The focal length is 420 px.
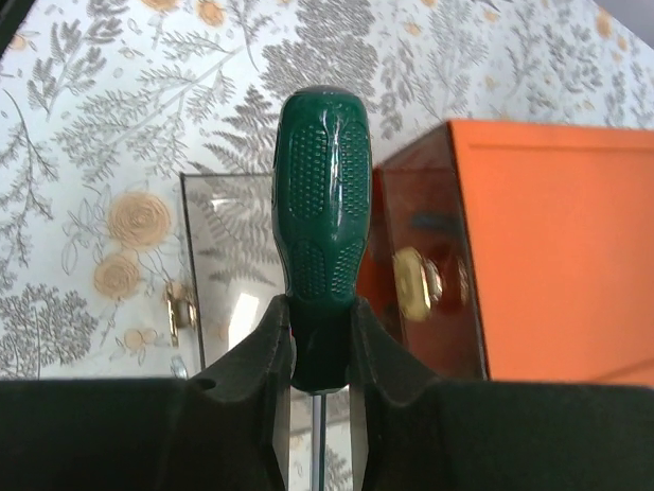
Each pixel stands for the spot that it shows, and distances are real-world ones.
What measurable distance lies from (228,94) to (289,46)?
2.86 inches

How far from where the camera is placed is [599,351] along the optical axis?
231 mm

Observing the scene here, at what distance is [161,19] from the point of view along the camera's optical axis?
1.023 feet

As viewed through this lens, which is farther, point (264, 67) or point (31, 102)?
point (264, 67)

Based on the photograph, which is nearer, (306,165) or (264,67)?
(306,165)

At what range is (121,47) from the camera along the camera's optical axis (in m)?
0.298

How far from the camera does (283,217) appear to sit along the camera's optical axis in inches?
4.78

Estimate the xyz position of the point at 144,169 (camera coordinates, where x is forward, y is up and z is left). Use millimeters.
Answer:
(292, 53, 128)

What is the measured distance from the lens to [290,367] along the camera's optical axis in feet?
0.277

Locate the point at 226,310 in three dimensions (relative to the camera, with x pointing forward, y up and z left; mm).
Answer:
(299, -47, 72)

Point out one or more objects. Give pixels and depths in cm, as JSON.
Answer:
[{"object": "top drawer", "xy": [412, 276], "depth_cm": 22.5}, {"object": "green scrdrvr", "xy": [319, 207], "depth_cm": 11.8}, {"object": "open low drawer", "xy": [200, 260], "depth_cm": 29.7}]

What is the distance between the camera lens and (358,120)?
0.121 meters

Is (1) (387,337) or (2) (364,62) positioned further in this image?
(2) (364,62)

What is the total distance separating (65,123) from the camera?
27.7 cm

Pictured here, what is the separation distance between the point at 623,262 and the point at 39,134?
1.241ft

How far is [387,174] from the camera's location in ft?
0.874

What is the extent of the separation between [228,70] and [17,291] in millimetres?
213

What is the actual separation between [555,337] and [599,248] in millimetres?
66
